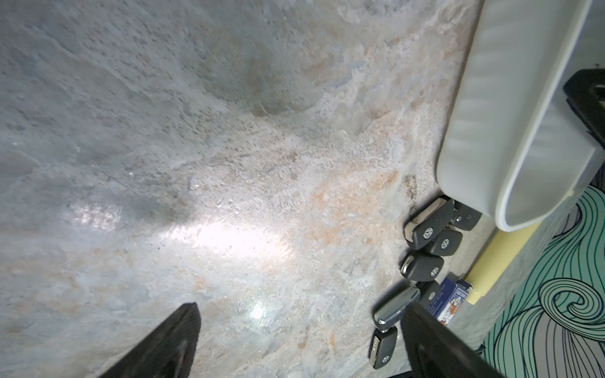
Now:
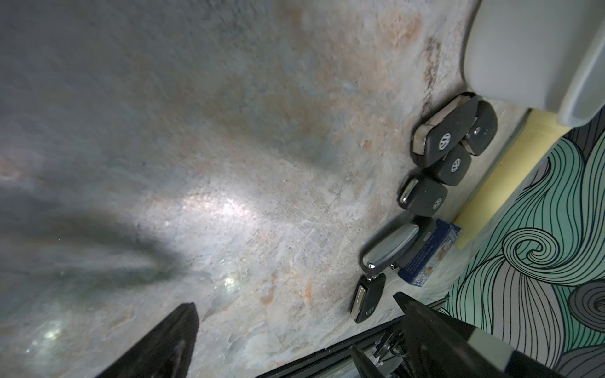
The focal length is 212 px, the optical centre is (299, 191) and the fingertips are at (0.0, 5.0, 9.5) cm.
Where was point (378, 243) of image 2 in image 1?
[386, 303]
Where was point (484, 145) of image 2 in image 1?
[471, 224]
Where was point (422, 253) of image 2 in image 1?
[432, 308]
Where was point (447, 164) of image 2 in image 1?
[437, 244]
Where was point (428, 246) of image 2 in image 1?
[438, 302]
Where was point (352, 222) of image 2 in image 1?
[363, 289]
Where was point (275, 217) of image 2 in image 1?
[309, 291]
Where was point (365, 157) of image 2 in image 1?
[369, 247]
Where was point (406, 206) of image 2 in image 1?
[406, 276]
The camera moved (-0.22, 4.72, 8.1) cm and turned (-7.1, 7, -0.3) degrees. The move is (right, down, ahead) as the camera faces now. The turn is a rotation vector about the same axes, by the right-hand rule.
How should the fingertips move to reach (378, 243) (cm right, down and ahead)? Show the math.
Match in image 1: (386, 303)
Lens distortion: small
Corrected for the turn = (386, 303) rotated by (7.1, -7, 0.3) degrees = (353, 268)
Disparity in x = 353 − 378 = -25 px
Pixels from centre = 353 − 299 = 54 px
Depth = (focal length × move right − pixels from centre × move ahead) / disparity = (212 × (-0.22) − 54 × 8.1) / (-25) = (-46.64 − 437.4) / (-25) = -484.04 / (-25) = 19.4 cm
Right of the camera ≈ 7.2 cm
Down from the camera ≈ 4.4 cm
Offset = (right, down, depth) − fingertips = (7.2, 4.4, 19.4) − (0.0, 5.0, 9.5) = (7.2, -0.6, 9.9) cm
If I closed now, would that point be between the fingertips? no
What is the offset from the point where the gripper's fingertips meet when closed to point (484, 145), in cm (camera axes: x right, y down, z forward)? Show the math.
Match in image 1: (471, 224)
Lens distortion: small
Corrected for the turn = (471, 224) rotated by (7.1, -7, 0.3) degrees = (430, 197)
Disparity in x = 430 − 484 = -54 px
Pixels from centre = 430 − 299 = 131 px
Depth = (focal length × move right − pixels from centre × move ahead) / disparity = (212 × (-0.22) − 131 × 8.1) / (-54) = (-46.64 − 1061.1) / (-54) = -1107.74 / (-54) = 20.5 cm
Right of the camera ≈ 18.0 cm
Down from the camera ≈ -4.3 cm
Offset = (right, down, depth) − fingertips = (18.0, -4.3, 20.5) − (0.0, 5.0, 9.5) = (18.0, -9.3, 11.0) cm
If I closed now, would that point be between the fingertips? no
